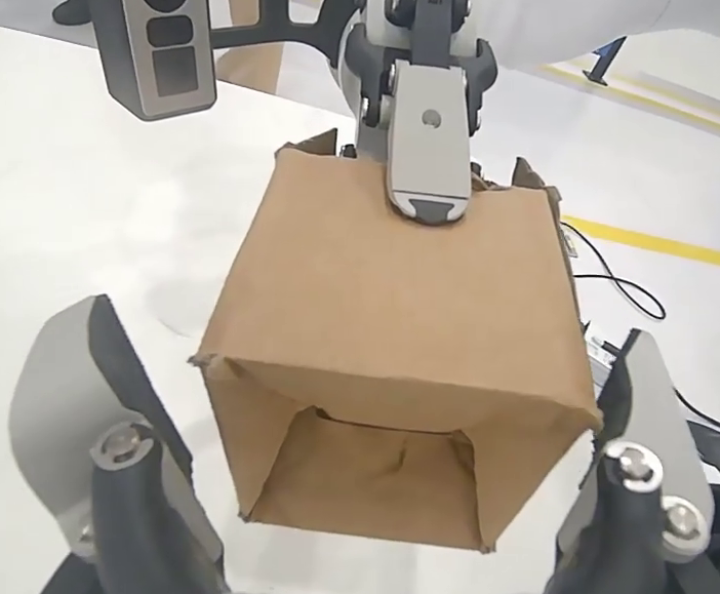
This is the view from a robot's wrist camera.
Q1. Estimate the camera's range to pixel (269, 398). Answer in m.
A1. Estimated at 0.109 meters.

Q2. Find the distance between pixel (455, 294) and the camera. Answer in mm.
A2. Pixel (455, 294) sits about 109 millimeters away.

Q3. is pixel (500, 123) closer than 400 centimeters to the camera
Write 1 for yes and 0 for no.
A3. 1

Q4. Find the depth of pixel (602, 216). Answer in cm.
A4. Estimated at 193.6 centimeters.

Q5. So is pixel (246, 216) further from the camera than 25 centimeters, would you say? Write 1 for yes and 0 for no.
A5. 1

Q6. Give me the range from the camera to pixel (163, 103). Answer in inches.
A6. Its depth is about 7.5 inches.

